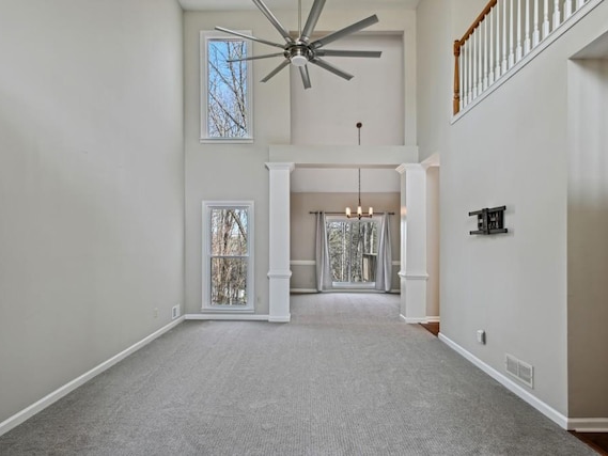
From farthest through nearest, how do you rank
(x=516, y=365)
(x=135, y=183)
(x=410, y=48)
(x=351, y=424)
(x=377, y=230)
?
(x=377, y=230) → (x=410, y=48) → (x=135, y=183) → (x=516, y=365) → (x=351, y=424)

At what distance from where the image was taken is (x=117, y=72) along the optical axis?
418cm

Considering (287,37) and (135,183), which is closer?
(287,37)

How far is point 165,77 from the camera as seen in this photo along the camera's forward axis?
562 cm

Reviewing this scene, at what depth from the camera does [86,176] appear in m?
3.61

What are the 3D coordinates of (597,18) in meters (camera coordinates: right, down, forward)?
(1.78, -1.27, 2.45)

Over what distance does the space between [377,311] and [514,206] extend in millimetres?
4498

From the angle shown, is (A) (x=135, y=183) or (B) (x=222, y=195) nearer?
(A) (x=135, y=183)

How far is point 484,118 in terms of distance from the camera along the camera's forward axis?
154 inches

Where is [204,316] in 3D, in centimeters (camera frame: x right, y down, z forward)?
(-157, 140, 638)

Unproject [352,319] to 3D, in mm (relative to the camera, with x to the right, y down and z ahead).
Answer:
(788, 1506, 6619)

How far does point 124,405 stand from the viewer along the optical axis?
9.98 feet

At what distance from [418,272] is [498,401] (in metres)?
3.14

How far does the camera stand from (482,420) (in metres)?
2.82

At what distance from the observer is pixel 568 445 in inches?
97.5

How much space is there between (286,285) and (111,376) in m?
3.12

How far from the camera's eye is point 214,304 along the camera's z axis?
21.1 ft

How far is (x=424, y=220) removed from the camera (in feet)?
20.5

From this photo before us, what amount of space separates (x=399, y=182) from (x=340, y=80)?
3515 mm

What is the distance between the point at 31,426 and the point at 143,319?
215 cm

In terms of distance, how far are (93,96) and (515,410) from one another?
174 inches

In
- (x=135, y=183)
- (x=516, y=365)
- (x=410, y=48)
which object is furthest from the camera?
(x=410, y=48)

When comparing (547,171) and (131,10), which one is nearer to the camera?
(547,171)
